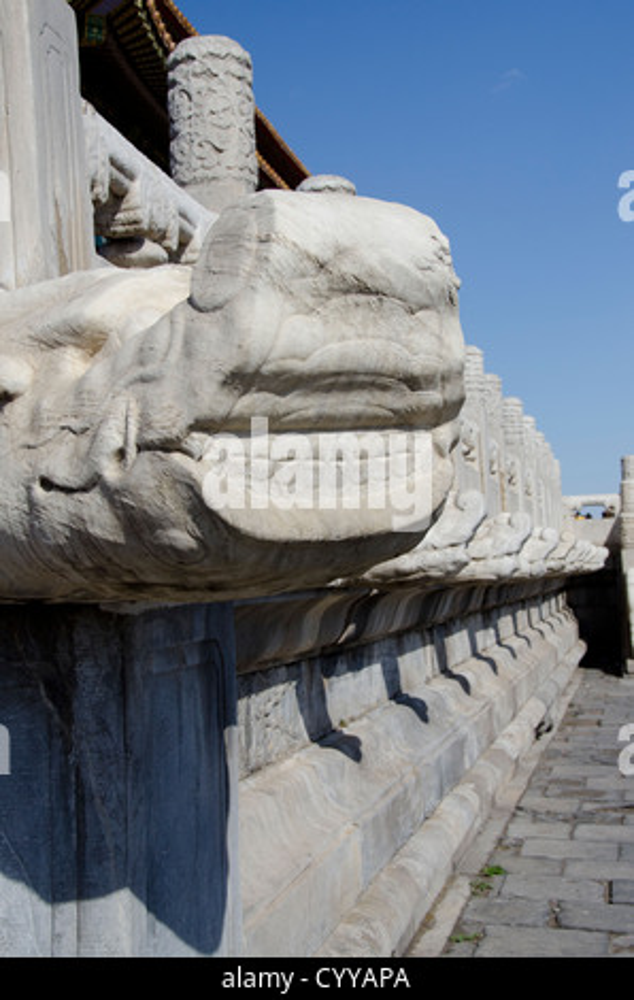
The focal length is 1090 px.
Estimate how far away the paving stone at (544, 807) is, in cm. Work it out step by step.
Edge pixels: (518, 806), (579, 809)
True span ≈ 33.2 cm
Apparent span = √((579 − 518)² + (809 − 806)²) = 61 px
Depth = focal length × true span ÷ apparent span = 1090 × 33.2 ÷ 61 = 593.2 cm
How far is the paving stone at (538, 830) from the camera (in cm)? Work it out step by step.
Edge pixels: (507, 830), (570, 832)
True span ≈ 31.0 cm
Apparent span = √((570 − 507)² + (832 − 830)²) = 63 px
Depth = focal length × true span ÷ apparent span = 1090 × 31.0 ÷ 63 = 536.3 cm
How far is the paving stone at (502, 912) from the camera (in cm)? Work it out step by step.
Edge pixels: (465, 912), (549, 912)
True span ≈ 31.7 cm
Apparent span = 549 − 465 = 84 px
Depth = focal length × true span ÷ apparent span = 1090 × 31.7 ÷ 84 = 411.3 cm
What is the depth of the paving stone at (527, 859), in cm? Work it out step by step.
Edge pixels: (489, 864), (565, 856)
True span ≈ 33.3 cm
Apparent span = √((565 − 489)² + (864 − 856)²) = 76 px
Depth = focal length × true span ÷ apparent span = 1090 × 33.3 ÷ 76 = 477.6 cm
